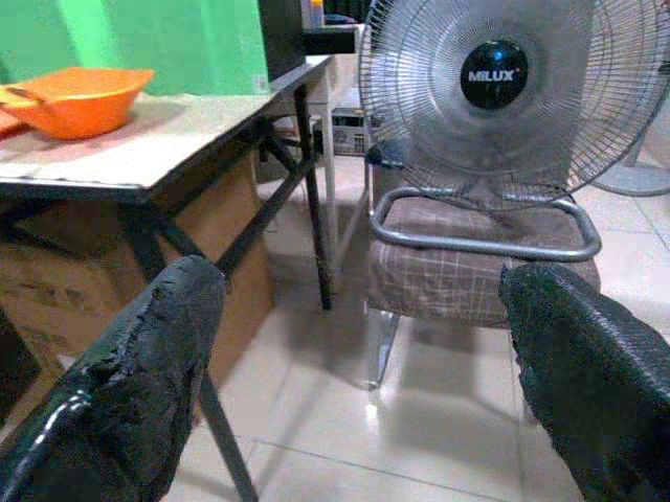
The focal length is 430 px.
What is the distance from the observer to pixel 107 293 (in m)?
0.690

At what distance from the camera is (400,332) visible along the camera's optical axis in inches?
44.13

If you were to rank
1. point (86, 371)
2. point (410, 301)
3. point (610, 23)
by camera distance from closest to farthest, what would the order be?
point (86, 371) < point (610, 23) < point (410, 301)

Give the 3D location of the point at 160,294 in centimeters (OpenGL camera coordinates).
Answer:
(-3.1, -0.8, -7.7)

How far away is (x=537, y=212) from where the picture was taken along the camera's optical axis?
0.750 m

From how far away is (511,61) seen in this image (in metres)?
0.574

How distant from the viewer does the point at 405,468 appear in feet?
2.690

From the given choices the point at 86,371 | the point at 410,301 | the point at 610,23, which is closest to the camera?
the point at 86,371

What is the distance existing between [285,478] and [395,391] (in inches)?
11.64

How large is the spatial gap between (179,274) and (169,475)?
36 millimetres

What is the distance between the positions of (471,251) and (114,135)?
0.560 meters

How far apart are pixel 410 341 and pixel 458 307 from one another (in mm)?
373

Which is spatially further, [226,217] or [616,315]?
[226,217]

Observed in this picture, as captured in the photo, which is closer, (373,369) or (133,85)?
(133,85)

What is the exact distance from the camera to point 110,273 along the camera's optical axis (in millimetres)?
682

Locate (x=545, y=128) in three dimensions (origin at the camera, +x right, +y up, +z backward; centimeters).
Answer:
(30.7, 17.4, -60.6)

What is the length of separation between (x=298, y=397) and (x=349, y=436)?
0.154 m

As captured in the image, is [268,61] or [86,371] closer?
[86,371]

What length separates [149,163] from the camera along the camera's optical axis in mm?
456

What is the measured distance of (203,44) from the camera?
63.7 centimetres

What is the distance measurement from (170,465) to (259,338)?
43.87 inches

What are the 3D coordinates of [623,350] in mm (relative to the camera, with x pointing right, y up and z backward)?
(44, -16, -64)

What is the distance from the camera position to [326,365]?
3.446 ft
